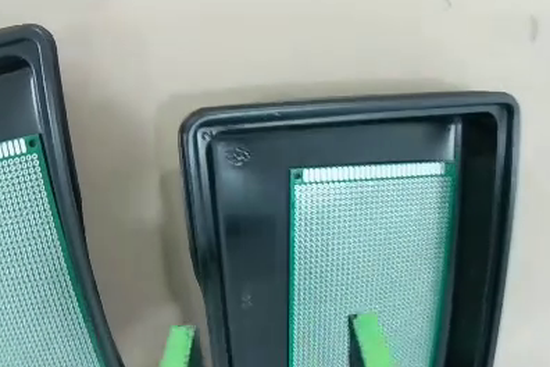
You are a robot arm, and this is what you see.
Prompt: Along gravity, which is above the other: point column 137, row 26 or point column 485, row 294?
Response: Point column 485, row 294 is higher.

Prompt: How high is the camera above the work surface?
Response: It's 19.4 cm up.

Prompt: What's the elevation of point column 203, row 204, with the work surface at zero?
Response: Its height is 2.9 cm.

